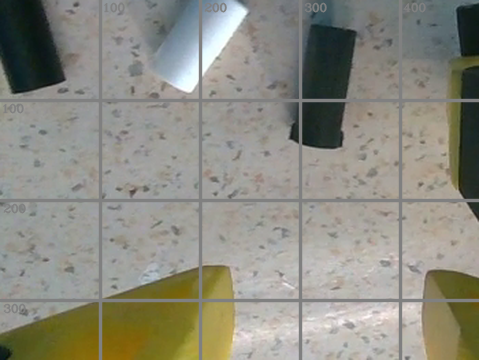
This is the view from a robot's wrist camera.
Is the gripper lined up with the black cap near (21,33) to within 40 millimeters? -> no
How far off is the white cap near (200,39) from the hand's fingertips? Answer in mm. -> 87 millimeters
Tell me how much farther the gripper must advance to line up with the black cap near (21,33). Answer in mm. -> 68 millimeters
